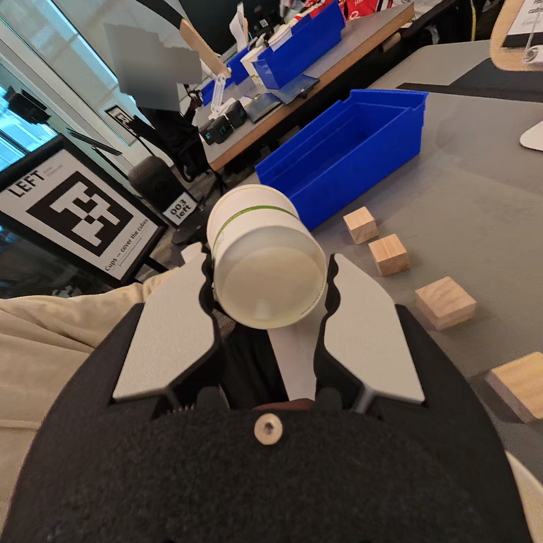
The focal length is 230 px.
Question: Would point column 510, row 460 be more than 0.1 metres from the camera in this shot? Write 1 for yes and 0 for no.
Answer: 1

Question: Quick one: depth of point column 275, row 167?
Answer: 56.1 centimetres.

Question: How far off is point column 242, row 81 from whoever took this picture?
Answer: 141.2 centimetres.

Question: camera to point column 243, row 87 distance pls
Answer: 127.2 centimetres.

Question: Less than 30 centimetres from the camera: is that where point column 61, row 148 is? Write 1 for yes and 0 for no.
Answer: 0

